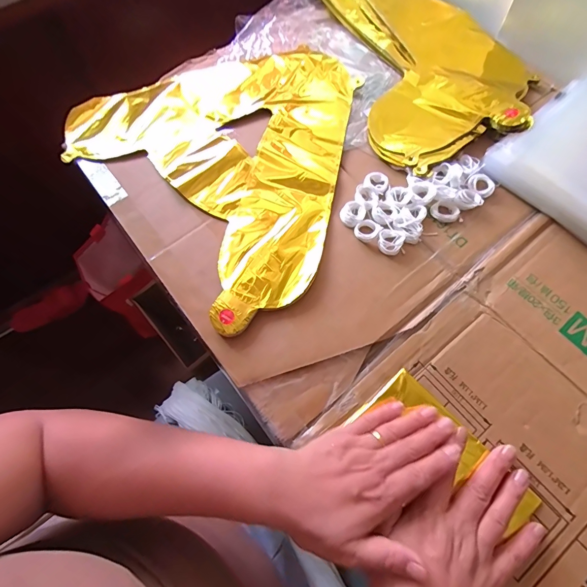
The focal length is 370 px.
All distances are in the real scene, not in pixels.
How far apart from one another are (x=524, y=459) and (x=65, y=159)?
61.1 centimetres

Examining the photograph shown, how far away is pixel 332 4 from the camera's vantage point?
574 millimetres

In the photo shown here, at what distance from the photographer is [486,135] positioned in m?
0.460

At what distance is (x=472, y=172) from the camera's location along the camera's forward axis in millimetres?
432

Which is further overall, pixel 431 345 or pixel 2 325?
pixel 2 325

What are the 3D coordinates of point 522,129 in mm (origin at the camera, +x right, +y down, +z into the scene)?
(275, -198, 441)

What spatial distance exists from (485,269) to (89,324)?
1320 mm

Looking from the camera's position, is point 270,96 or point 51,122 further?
point 51,122

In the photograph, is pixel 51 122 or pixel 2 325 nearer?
pixel 51 122

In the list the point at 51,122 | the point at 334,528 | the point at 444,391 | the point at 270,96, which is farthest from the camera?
the point at 51,122

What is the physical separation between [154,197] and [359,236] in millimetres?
252

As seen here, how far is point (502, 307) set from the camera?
37.3cm

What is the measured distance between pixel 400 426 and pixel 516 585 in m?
0.146

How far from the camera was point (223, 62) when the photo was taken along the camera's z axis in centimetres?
53.6

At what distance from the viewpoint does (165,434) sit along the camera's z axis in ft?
0.992

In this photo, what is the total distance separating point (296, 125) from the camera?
1.543 ft

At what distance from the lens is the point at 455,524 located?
0.944 ft

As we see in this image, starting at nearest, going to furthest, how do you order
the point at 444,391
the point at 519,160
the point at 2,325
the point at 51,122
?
the point at 444,391 → the point at 519,160 → the point at 51,122 → the point at 2,325

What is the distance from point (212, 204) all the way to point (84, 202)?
722 mm

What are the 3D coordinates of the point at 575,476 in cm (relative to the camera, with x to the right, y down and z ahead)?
(24.3, 15.8, 31.6)

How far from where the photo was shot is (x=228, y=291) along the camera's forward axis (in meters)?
0.378

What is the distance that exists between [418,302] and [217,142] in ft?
1.049

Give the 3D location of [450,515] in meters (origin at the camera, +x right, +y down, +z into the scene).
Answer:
(0.125, 0.177, 0.293)
